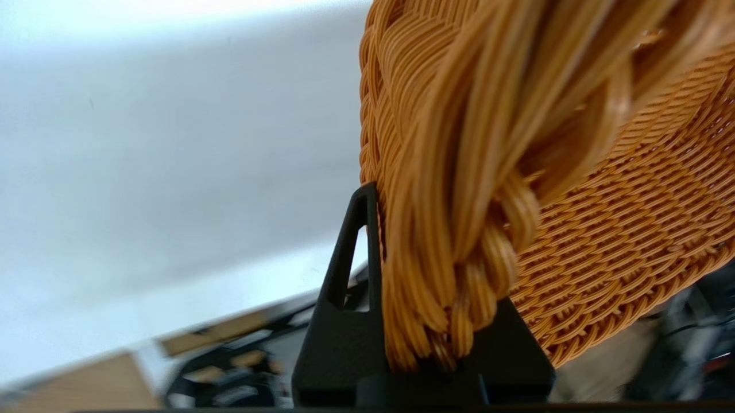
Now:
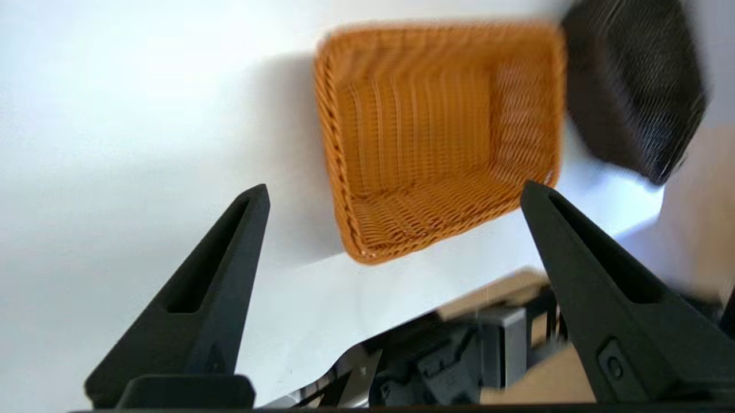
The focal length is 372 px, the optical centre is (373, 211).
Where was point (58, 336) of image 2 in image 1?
[69, 216]
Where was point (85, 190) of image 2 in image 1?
[71, 45]
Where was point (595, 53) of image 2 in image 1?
out of view
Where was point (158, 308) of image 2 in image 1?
on the gripper
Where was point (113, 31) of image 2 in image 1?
out of view
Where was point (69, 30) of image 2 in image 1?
out of view
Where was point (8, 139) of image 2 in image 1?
out of view
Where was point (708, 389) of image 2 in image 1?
on the gripper
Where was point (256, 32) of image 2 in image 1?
out of view
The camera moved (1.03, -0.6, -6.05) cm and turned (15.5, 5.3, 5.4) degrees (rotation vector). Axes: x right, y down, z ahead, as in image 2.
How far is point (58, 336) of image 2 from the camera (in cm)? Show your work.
In image 1: (69, 216)
Lens distortion: small
Corrected for the turn = (69, 216) rotated by (-15.5, -5.3, -5.4) degrees = (-6, 360)
Disparity in x = -6 - 58 = -64 px
Pixels from centre = -6 - 373 = -379 px
Depth = (focal length * move right - pixels from centre * move ahead) / disparity = (372 * 1.03 - (-379) * (-6.05)) / (-64) = (383.16 - 2292.95) / (-64) = -1909.79 / (-64) = 29.8 cm
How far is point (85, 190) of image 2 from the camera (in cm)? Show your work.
In image 1: (71, 45)
Lens distortion: small
Corrected for the turn = (71, 45) rotated by (-15.5, -5.3, -5.4) degrees = (24, 177)
Disparity in x = 24 - 85 = -61 px
Pixels from centre = 24 - 373 = -349 px
Depth = (focal length * move right - pixels from centre * move ahead) / disparity = (372 * 1.03 - (-349) * (-6.05)) / (-61) = (383.16 - 2111.45) / (-61) = -1728.29 / (-61) = 28.3 cm
